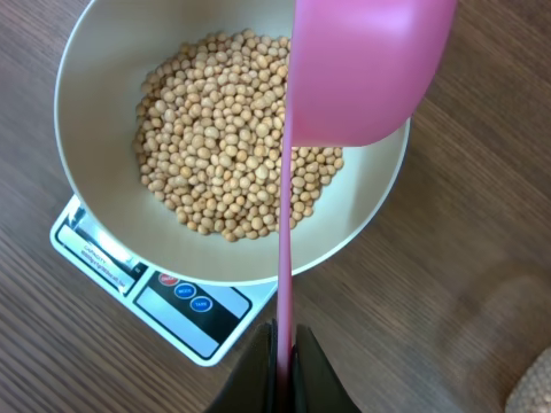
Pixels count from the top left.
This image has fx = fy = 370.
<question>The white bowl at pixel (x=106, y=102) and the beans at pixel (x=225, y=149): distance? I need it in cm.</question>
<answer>6.9cm</answer>
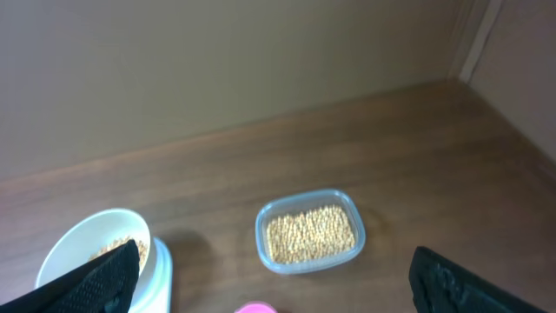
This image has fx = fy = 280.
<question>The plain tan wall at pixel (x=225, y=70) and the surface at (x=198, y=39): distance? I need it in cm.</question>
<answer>8.4cm</answer>
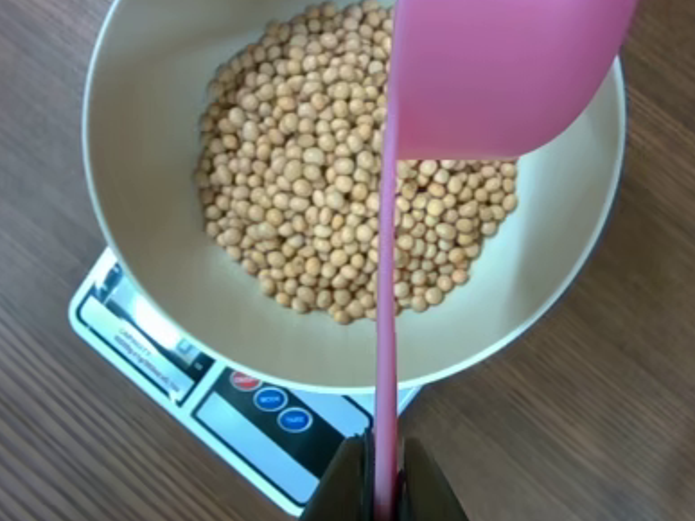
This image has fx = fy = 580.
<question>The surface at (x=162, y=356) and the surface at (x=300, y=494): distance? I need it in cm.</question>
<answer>8.9cm</answer>
